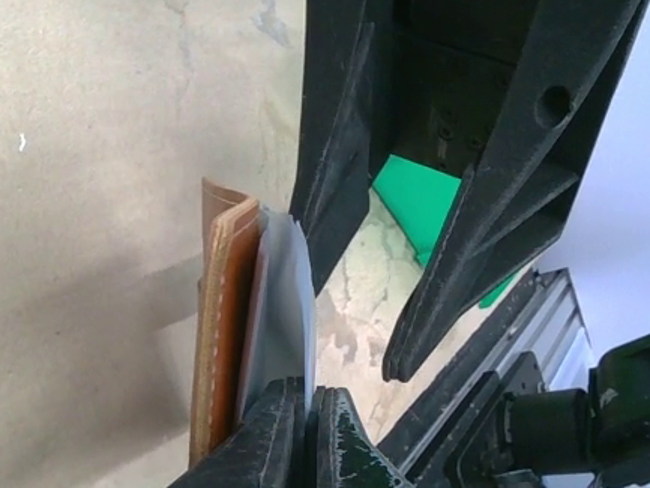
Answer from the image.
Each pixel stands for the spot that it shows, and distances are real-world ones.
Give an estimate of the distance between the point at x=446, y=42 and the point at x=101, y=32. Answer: 16.2 cm.
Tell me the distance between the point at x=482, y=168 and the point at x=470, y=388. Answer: 36.1 cm.
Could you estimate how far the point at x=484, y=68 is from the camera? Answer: 19.1 cm.
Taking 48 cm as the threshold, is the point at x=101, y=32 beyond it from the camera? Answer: No.
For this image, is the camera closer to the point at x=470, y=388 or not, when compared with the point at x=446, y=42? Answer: No.
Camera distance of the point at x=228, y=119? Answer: 33.7 cm.
